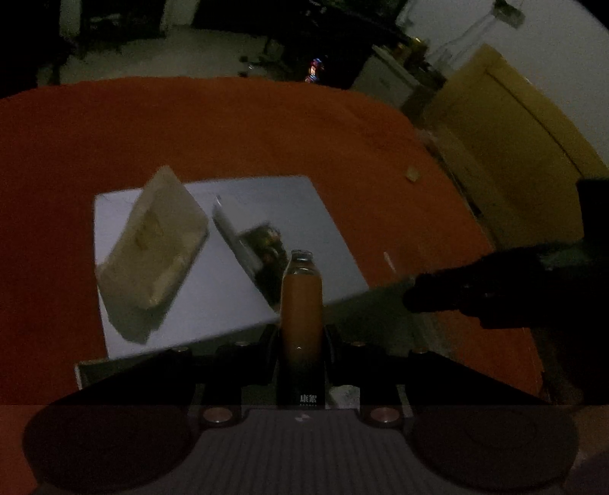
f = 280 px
(1) In three-dimensional space, how far apart are the small scrap seen at <412, 174> and the white board seen at <326, 228> in mm? Return JSON.
Solution: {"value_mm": 356}
(2) In three-dimensional space, how far apart are pixel <320, 158> and the pale tissue pack seen at <151, 244> in mm? Return JSON.
Solution: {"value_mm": 379}
(3) In three-dimensional space, how far apart are pixel <166, 82> and the cardboard box seen at <506, 140> in mm? Return JSON.
Solution: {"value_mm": 930}
(4) In three-dimensional space, how far apart are pixel <91, 276> and pixel <456, 94> in mm? Return JSON.
Solution: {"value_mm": 1067}
(5) In three-dimensional space, how far apart are pixel <121, 158> and pixel <217, 329> in mm? Return JSON.
Solution: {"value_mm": 319}
(6) Estimate how far from the lens the cardboard box seen at <506, 140> is. Report lengths in mm. Return JSON.
Solution: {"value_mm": 646}
(7) In terms of distance from the camera, by what margin does the small scrap seen at <412, 174> exceed the white board seen at <326, 228> in mm? Return JSON.
Solution: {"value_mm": 217}
